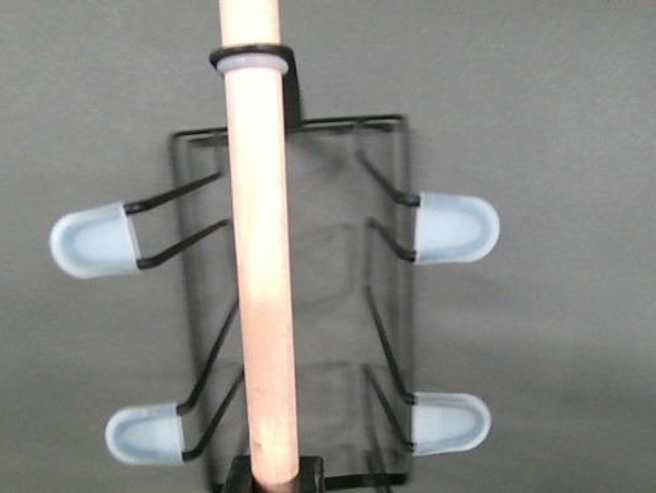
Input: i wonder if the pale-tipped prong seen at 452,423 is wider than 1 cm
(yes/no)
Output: yes
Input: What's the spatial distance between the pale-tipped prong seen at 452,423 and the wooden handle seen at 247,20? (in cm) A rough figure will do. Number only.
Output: 13
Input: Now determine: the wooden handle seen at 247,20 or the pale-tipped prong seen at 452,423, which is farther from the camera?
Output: pale-tipped prong
